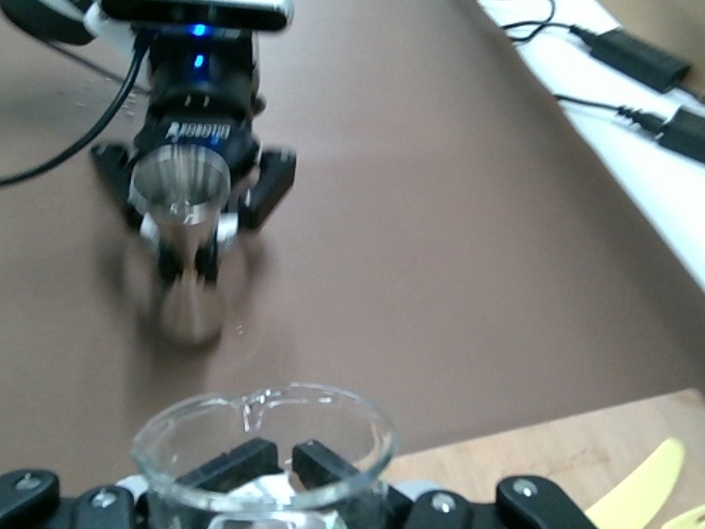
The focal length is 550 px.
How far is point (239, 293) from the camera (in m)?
0.40
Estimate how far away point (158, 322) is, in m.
0.38
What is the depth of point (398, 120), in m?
0.56
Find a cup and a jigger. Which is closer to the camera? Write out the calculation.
Cup: at (272, 465), depth ≈ 12.7 cm
Jigger: at (180, 183), depth ≈ 28.2 cm
Comparison: 12.7 < 28.2
Answer: cup
